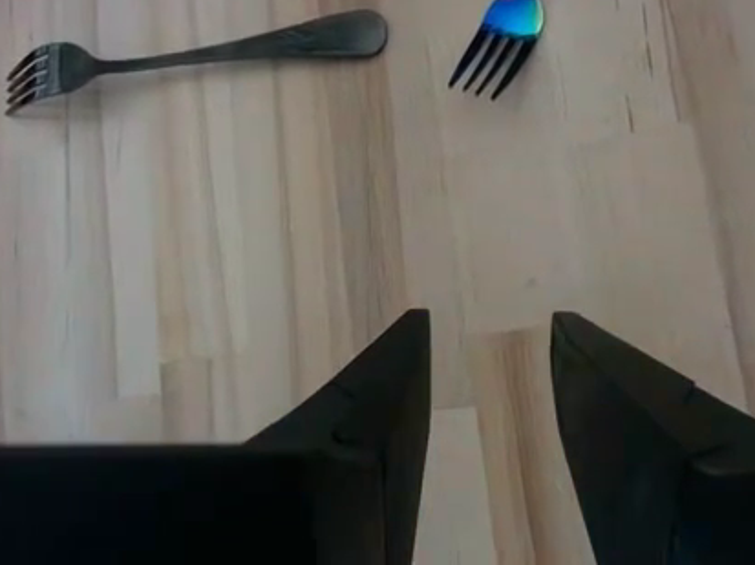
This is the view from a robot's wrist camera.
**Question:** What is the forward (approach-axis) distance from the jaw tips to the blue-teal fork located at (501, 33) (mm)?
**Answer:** About 147 millimetres

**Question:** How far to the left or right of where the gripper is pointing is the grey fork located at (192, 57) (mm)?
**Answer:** Left: 128 millimetres

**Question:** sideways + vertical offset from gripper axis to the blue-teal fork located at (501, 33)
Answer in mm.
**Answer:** Right: 9 millimetres, then up: 53 millimetres

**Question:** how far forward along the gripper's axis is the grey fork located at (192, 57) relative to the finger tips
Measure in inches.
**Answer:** About 7.2 inches

